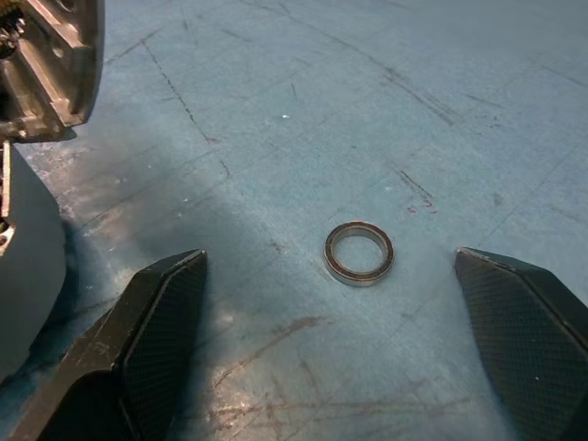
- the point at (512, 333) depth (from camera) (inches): 2.9
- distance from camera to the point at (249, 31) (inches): 7.7
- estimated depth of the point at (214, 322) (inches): 3.8
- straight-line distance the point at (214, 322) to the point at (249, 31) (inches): 6.5
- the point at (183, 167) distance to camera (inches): 5.2
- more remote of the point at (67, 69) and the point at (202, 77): point at (202, 77)
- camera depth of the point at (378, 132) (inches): 5.7
